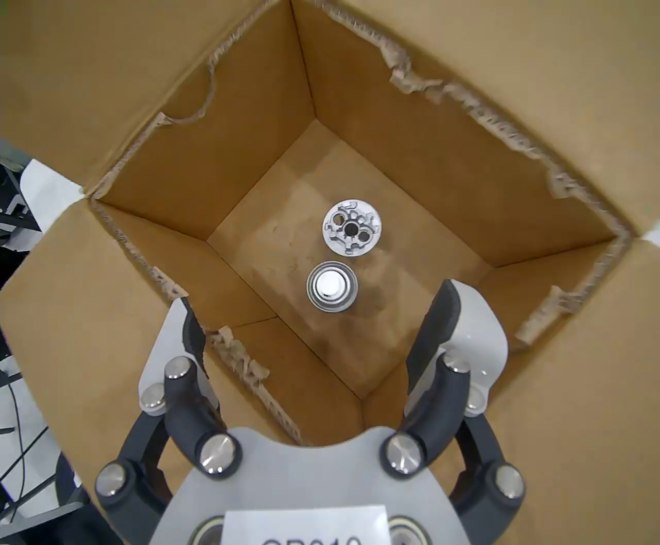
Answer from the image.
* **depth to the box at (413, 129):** 19.7 centimetres
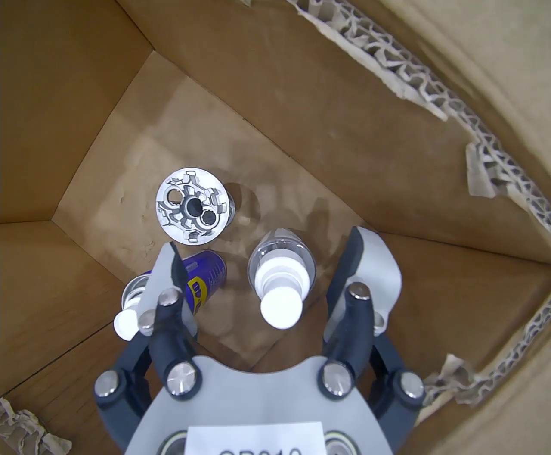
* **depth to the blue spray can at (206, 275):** 17.8 centimetres
